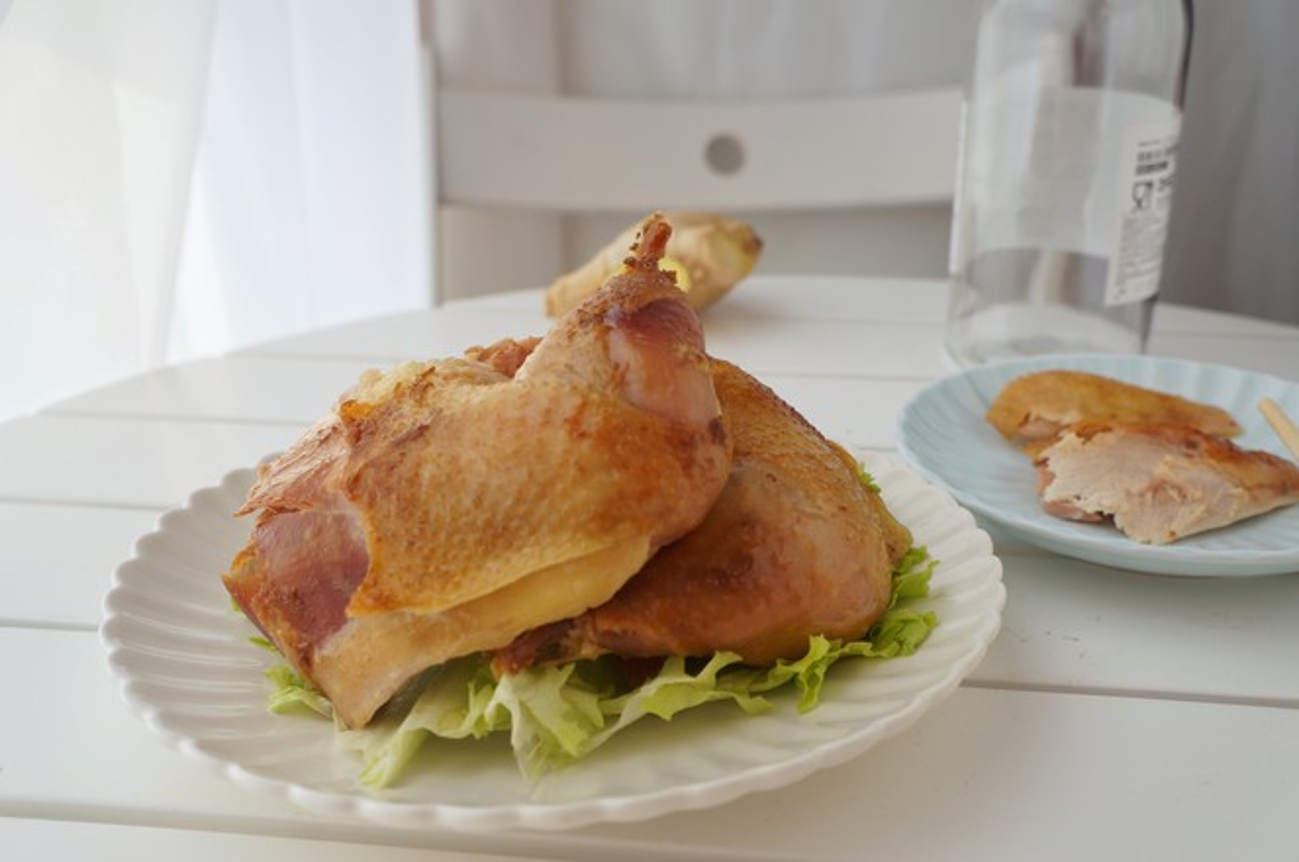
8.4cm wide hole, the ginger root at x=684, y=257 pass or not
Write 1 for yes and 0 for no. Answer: 1
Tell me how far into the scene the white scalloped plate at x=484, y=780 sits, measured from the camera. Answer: 45.4cm
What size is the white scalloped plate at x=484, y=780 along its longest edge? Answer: 18.7cm
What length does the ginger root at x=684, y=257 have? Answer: 9.3cm
